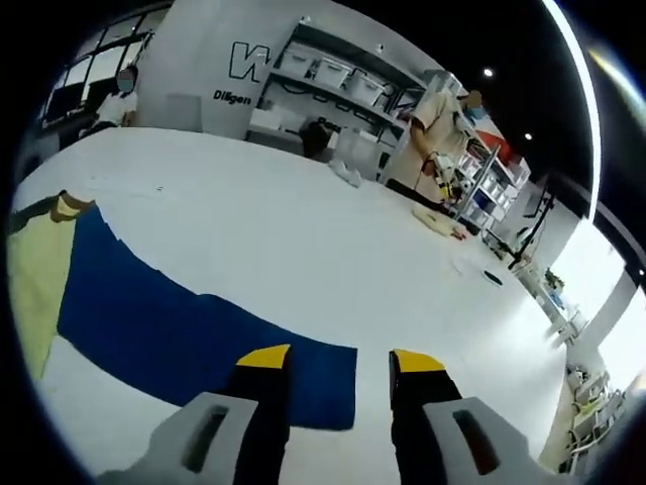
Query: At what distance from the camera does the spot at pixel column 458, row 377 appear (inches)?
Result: 8.8 inches
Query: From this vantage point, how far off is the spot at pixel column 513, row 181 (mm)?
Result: 2789 millimetres
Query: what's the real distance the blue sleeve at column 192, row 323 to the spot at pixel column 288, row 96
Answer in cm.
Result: 248.9 centimetres
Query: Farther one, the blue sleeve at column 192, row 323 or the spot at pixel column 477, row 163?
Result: the spot at pixel column 477, row 163
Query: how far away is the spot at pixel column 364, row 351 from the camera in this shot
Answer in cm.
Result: 21.5 centimetres
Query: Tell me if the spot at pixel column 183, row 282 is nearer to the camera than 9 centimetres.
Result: no
